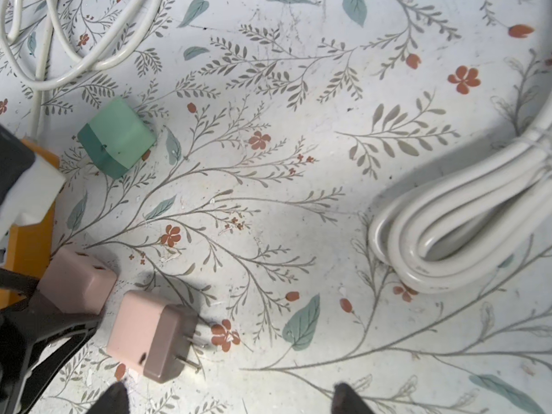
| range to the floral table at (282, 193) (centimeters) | 21.2 |
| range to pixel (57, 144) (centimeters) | 26.1 |
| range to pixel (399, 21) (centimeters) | 23.2 |
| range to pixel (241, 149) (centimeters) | 22.7 |
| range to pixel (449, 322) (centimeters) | 17.8 |
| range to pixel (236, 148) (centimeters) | 22.7 |
